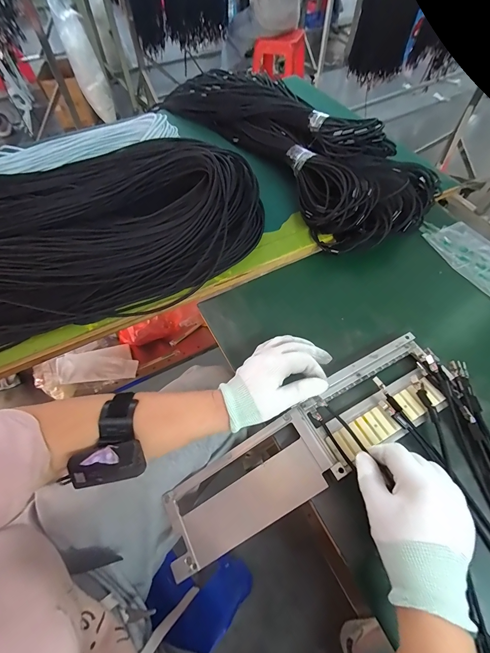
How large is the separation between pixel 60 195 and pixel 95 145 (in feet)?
0.652

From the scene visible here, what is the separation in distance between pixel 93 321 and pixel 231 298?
205 mm

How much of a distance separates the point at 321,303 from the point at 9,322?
1.550 feet

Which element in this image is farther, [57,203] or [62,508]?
[57,203]

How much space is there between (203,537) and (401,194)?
558 mm

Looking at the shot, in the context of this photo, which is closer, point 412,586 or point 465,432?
point 412,586

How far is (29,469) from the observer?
0.879ft

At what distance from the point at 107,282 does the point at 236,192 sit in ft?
0.773

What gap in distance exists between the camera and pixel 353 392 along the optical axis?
0.388 metres

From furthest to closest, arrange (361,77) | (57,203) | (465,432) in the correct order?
(361,77) → (57,203) → (465,432)

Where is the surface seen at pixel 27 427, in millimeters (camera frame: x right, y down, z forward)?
(-214, 99, 296)

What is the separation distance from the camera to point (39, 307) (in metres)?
0.423

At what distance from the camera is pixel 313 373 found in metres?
0.350

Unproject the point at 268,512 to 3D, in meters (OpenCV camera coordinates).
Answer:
(0.025, 0.204, 0.333)

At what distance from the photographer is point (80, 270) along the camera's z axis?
0.434 m

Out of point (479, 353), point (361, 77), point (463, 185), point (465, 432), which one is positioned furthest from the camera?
point (361, 77)

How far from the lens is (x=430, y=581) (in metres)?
0.219

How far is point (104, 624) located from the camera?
299mm

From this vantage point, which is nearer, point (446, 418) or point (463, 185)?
point (446, 418)

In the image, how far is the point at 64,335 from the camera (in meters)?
0.421

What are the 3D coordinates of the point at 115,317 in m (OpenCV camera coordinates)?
(-0.186, -0.013, 0.434)

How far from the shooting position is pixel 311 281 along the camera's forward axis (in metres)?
0.513

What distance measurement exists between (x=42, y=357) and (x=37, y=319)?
0.054m
